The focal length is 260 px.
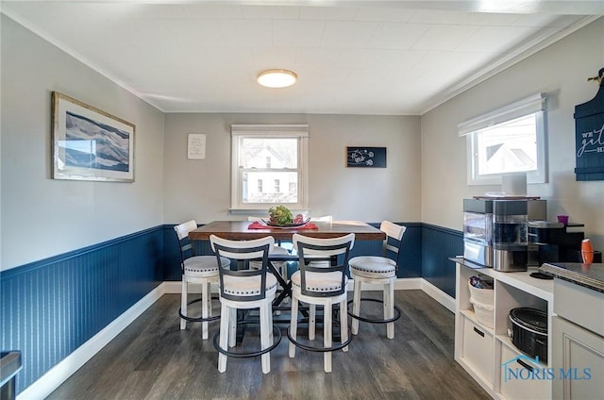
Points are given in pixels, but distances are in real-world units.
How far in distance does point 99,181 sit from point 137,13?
4.73 feet

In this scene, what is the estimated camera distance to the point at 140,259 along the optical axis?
297 cm

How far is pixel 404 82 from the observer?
2660 millimetres

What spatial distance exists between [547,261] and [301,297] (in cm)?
164

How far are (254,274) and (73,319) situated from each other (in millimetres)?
1478

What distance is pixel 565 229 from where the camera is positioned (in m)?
1.65

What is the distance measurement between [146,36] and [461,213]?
3.29m

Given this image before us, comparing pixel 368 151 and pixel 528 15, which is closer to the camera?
pixel 528 15

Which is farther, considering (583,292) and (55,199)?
(55,199)

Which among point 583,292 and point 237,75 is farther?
point 237,75

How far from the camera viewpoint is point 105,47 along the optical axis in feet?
6.59

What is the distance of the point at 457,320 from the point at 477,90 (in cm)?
218

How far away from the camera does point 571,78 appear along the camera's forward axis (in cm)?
175

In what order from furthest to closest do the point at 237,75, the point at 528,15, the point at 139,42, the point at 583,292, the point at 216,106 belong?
the point at 216,106 → the point at 237,75 → the point at 139,42 → the point at 528,15 → the point at 583,292

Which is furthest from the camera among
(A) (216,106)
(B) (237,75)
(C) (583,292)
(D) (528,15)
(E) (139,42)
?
(A) (216,106)

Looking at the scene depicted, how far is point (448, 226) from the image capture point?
308cm

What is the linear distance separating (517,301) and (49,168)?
130 inches

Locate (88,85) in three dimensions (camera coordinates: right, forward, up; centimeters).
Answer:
(-181, 222, 97)

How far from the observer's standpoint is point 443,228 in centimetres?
318

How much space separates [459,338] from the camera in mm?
2074

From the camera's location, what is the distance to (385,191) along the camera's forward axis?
368 centimetres

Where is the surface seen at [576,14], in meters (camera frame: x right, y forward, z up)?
(1.58, 1.51, 1.07)

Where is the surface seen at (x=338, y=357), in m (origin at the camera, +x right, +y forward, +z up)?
(0.30, 2.16, -1.29)
